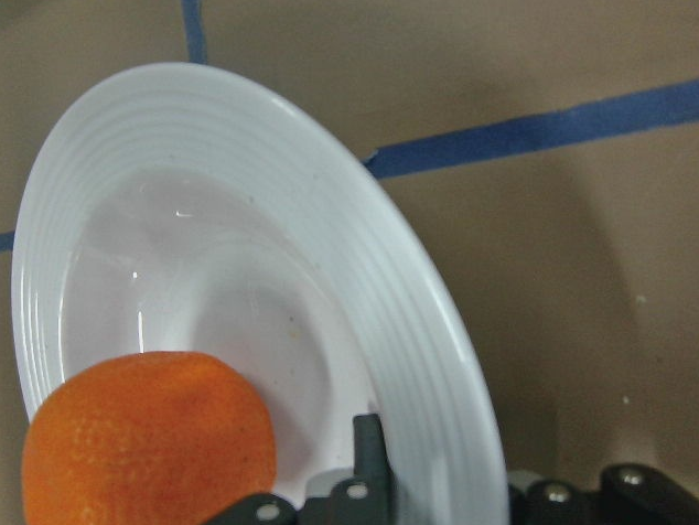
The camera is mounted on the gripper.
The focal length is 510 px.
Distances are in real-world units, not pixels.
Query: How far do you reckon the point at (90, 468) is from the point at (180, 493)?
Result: 24 millimetres.
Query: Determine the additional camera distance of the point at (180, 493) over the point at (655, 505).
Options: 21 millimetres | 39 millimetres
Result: 39 millimetres
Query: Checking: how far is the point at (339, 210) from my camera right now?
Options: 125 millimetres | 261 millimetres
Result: 125 millimetres
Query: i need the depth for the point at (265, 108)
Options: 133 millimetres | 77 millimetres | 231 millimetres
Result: 133 millimetres
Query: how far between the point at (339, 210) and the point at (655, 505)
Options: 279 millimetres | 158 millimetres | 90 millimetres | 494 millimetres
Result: 90 millimetres
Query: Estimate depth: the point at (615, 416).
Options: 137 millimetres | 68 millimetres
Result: 137 millimetres
